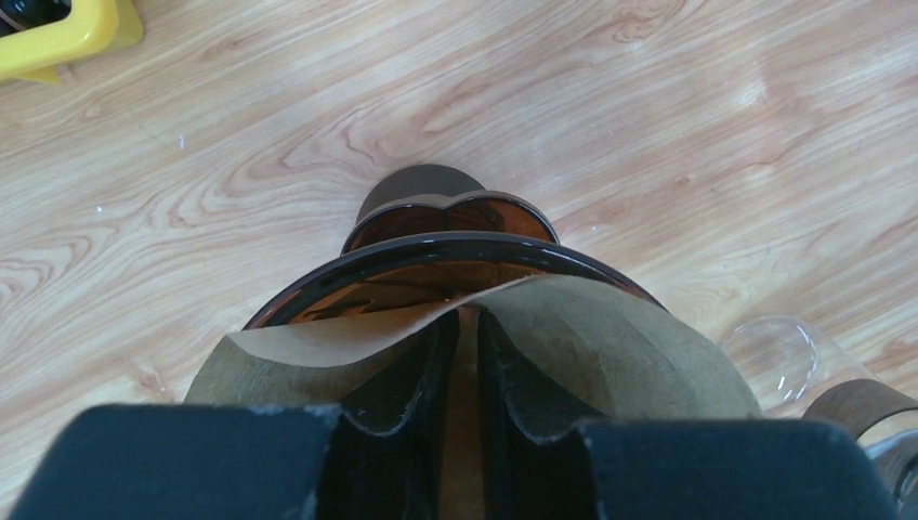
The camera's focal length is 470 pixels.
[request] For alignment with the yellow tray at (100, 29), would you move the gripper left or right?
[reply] Left, no doubt.
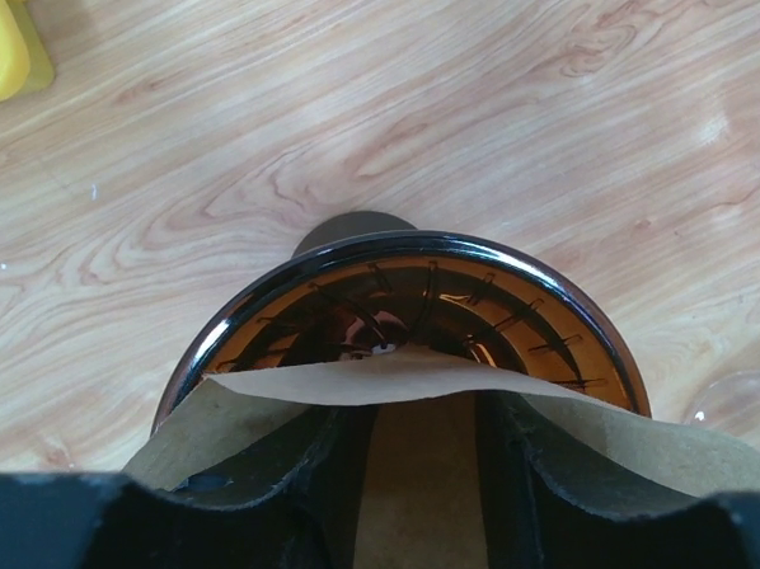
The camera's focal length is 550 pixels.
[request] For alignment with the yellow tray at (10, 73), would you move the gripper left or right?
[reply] Left, no doubt.
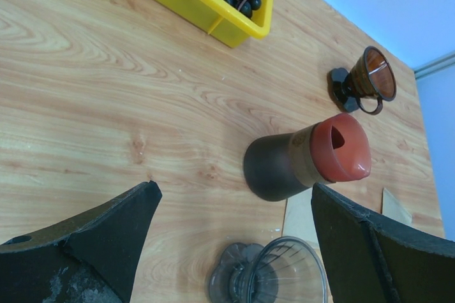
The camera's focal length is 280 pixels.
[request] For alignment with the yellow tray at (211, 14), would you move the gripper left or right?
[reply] Left, no doubt.
